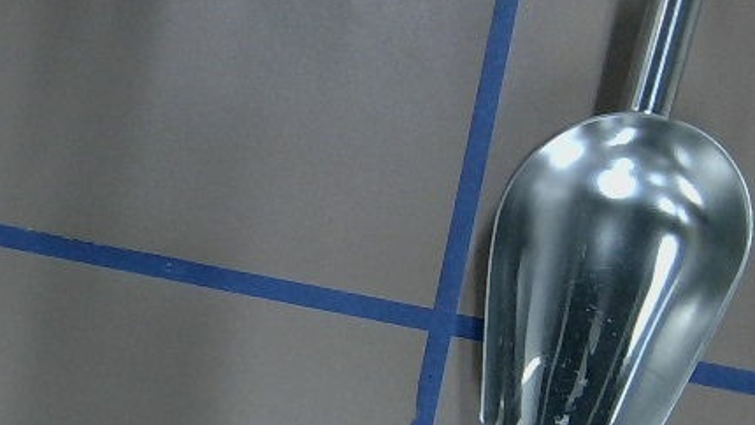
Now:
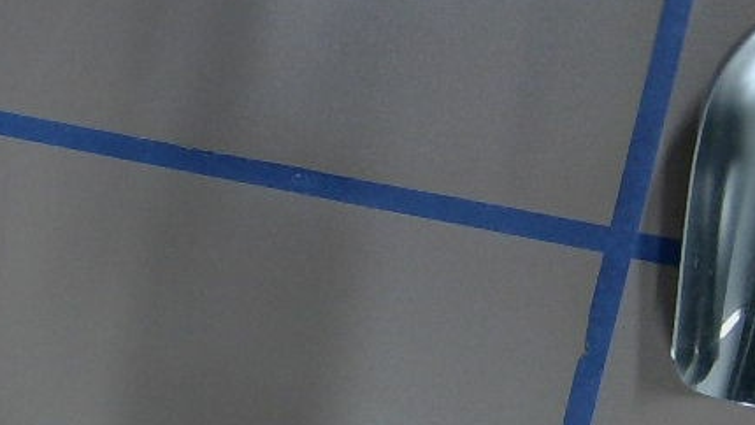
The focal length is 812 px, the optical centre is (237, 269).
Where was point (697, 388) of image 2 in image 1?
out of view
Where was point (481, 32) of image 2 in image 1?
[324, 143]
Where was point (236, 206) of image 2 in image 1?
[113, 291]
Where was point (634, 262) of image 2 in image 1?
[454, 339]
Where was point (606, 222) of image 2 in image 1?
[430, 305]
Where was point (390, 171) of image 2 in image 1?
[249, 260]
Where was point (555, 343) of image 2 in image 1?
[391, 409]
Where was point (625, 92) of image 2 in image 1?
[442, 196]
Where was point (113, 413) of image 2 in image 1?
out of view
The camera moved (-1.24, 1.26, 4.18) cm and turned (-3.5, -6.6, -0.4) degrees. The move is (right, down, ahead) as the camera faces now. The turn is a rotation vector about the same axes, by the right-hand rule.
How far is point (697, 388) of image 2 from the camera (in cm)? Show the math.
In image 1: out of view, so can't triangulate
Depth ~ 29.1 cm
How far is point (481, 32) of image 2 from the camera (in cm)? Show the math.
In image 1: (324, 143)
Lens distortion: small
Corrected for the turn = (324, 143) rotated by (3.5, 6.6, 0.4) degrees = (423, 90)
Parallax in x = 423 - 481 = -58 px
Pixels from centre = 423 - 237 = 186 px
Depth = (focal length * move right - pixels from centre * move ahead) / parallax = (812 * (-1.24) - 186 * 4.18) / (-58) = (-1006.88 - 777.48) / (-58) = -1784.36 / (-58) = 30.8 cm
